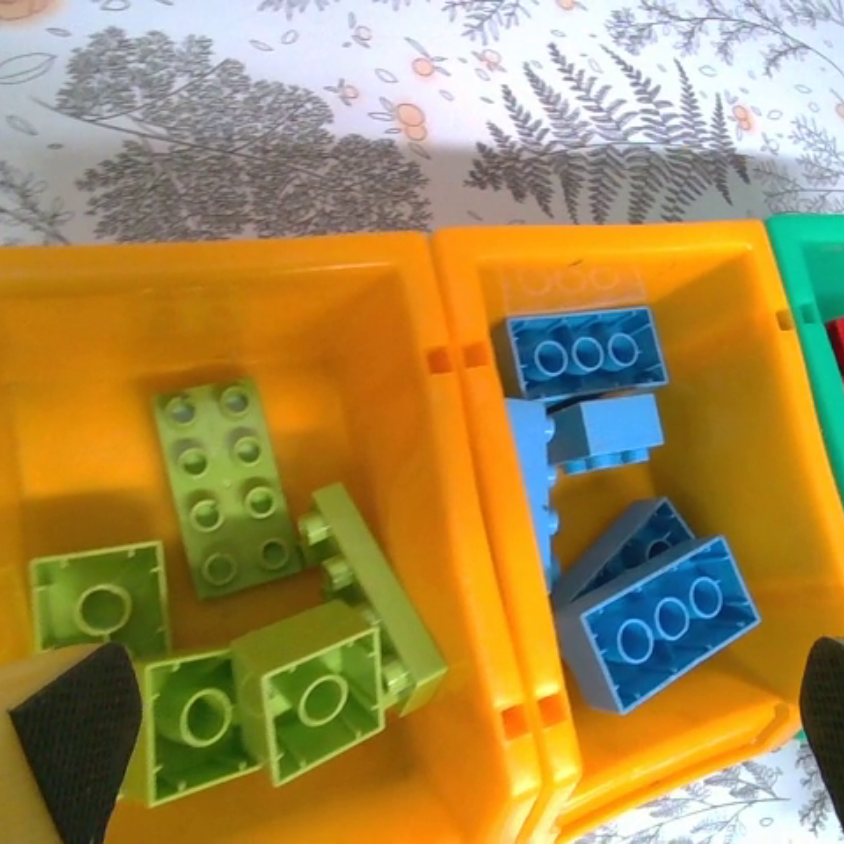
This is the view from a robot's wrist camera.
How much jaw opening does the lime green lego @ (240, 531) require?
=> 3.0 cm
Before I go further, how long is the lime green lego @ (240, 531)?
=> 6.2 cm
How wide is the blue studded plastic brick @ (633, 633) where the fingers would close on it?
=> 3.5 cm
